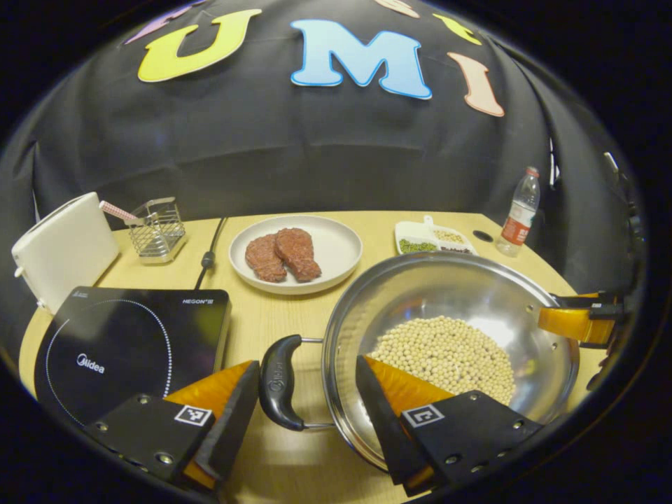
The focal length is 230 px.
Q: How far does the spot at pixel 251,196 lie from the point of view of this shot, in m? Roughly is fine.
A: About 0.52 m.
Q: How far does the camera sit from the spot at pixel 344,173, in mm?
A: 536 mm from the camera.
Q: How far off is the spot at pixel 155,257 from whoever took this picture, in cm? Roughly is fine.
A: Its depth is about 31 cm.
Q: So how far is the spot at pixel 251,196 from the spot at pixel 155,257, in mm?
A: Approximately 294 mm.
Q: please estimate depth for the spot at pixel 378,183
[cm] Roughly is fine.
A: The camera is 56 cm from the spot at pixel 378,183.
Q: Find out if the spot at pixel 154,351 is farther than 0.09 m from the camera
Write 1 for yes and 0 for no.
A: 1
